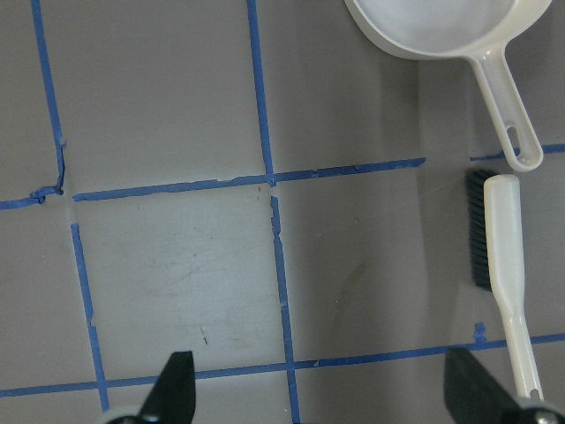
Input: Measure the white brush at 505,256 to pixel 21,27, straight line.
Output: About 59.5 cm
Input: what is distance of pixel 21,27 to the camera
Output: About 45.8 cm
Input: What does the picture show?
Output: A white pan-like item and a brush with dark bristles lie on a grey surface marked with tape lines, with two dark gripper fingers at the bottom edge.
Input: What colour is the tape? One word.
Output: Blue
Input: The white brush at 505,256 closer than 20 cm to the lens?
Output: No
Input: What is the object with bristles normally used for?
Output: It is normally used for scrubbing or brushing things clean.
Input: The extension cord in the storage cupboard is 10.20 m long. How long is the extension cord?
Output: The extension cord is 10.20 m long.
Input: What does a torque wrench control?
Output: How tightly a fastener is turned
